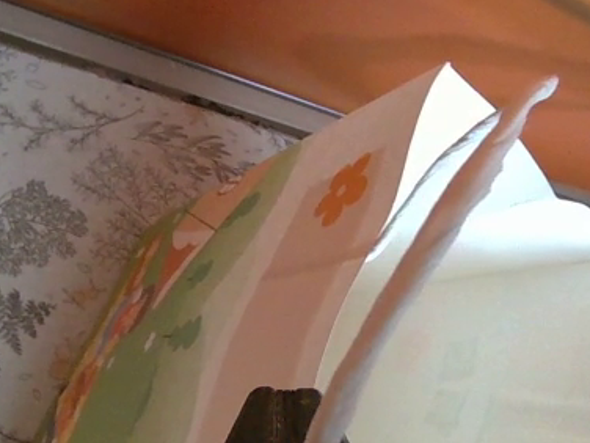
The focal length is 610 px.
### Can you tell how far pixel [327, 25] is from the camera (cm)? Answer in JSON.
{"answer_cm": 41.5}

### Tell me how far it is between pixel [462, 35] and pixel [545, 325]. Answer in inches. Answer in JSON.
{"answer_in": 10.1}

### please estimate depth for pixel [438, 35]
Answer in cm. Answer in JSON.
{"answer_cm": 42.1}

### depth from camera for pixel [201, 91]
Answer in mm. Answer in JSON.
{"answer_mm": 450}

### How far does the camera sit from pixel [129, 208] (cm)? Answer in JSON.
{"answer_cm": 39.4}

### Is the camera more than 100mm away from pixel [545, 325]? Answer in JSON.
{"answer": true}

